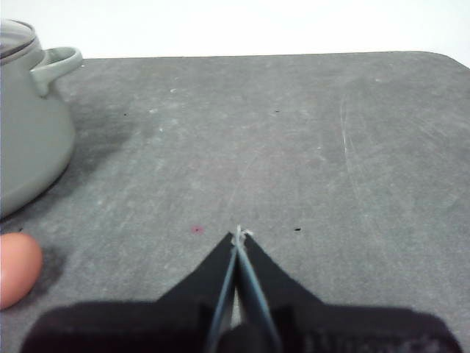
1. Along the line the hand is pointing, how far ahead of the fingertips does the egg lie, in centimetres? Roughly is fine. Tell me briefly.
7 cm more.
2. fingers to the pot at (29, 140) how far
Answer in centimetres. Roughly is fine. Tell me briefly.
Around 25 cm to the pot.
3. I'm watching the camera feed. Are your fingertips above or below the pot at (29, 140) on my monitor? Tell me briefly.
In the photo, the fingertips are below the pot at (29, 140).
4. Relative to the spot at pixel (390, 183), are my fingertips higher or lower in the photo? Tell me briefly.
In the photo, the fingertips appear lower than the spot at pixel (390, 183).
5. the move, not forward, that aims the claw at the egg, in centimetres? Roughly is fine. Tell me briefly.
Just 15 cm to the left and 7 cm down.
